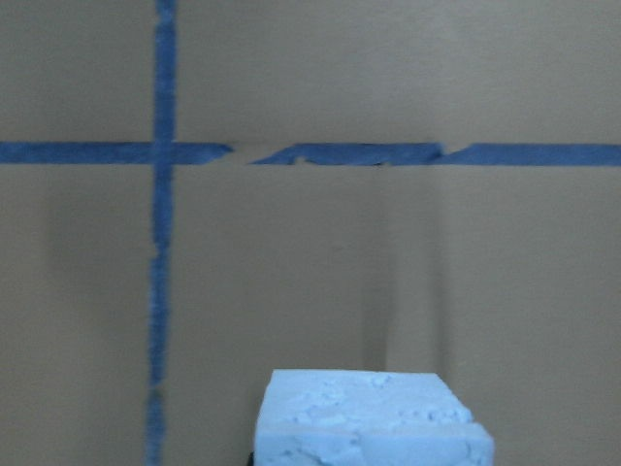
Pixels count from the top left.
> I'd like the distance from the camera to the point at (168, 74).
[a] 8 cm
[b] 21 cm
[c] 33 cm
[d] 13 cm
b
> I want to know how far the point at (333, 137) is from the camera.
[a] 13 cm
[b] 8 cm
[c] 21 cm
c
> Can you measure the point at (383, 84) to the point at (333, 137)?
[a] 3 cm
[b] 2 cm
a
